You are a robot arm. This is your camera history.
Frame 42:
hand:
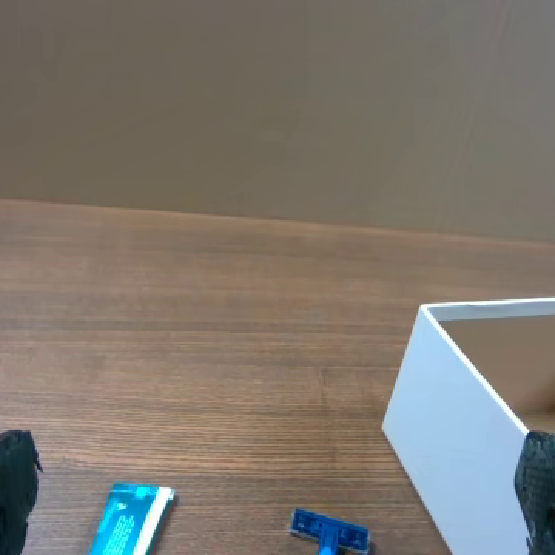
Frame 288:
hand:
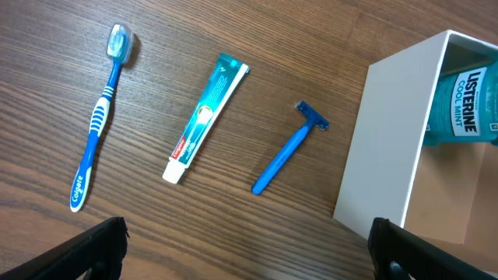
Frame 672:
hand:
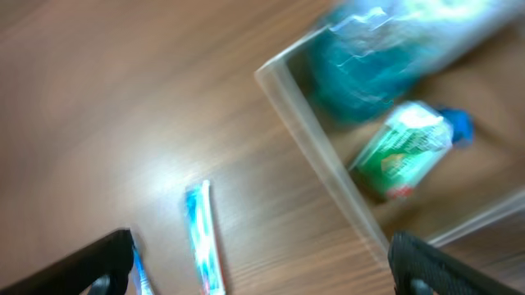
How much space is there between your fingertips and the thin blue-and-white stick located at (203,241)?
249 millimetres.
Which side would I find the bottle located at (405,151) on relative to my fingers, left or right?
Right.
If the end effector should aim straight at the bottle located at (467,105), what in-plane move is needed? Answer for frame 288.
Right by 184 millimetres, up by 6 millimetres.
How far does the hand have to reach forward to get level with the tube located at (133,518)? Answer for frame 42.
100 millimetres.
